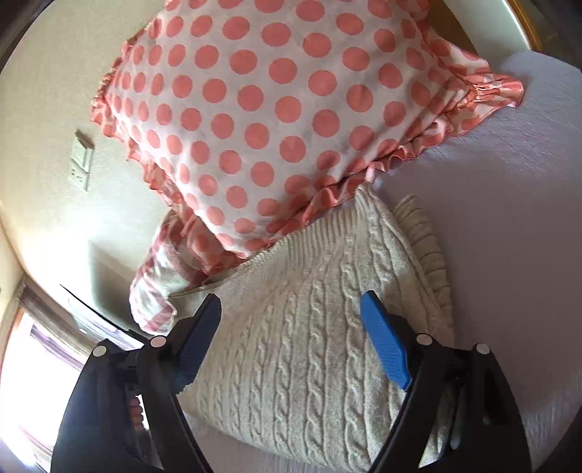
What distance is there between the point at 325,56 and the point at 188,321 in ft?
0.778

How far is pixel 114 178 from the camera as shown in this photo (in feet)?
1.318

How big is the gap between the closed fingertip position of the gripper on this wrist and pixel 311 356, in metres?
0.040

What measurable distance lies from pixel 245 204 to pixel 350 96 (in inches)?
6.67

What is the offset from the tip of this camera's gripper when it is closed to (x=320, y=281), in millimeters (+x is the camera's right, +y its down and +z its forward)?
(22, -2, 38)

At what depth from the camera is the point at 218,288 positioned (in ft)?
1.118

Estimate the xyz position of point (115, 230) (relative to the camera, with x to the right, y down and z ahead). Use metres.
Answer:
(-0.528, -0.018, 0.526)

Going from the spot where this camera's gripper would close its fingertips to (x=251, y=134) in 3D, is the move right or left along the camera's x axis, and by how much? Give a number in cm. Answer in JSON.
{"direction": "left", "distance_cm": 4.3}

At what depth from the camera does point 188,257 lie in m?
0.341

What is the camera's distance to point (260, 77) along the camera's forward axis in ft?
0.593

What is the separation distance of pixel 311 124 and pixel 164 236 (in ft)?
1.003

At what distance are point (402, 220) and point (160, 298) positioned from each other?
0.458 m

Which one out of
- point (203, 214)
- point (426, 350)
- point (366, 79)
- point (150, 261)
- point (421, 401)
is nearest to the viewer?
point (421, 401)

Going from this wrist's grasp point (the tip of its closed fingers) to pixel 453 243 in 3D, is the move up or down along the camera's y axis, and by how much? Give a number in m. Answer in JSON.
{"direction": "up", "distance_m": 0.031}

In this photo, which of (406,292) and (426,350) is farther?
(406,292)

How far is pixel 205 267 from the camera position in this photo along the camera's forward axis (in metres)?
0.353

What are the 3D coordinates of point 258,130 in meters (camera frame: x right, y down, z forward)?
(-0.033, -0.111, 0.214)

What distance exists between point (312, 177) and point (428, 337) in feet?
0.660

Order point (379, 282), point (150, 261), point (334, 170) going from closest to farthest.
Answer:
point (379, 282) → point (334, 170) → point (150, 261)

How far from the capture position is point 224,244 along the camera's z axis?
32.1 centimetres

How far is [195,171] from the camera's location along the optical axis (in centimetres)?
25.2

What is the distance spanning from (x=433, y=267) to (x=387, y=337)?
0.058 m

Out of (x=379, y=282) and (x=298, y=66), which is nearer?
(x=379, y=282)

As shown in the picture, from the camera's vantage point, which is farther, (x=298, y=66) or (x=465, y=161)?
(x=298, y=66)

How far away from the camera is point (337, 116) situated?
19.5 centimetres

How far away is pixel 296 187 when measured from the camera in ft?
0.810

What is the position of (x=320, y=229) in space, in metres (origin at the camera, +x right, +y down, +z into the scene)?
(0.033, -0.007, 0.245)
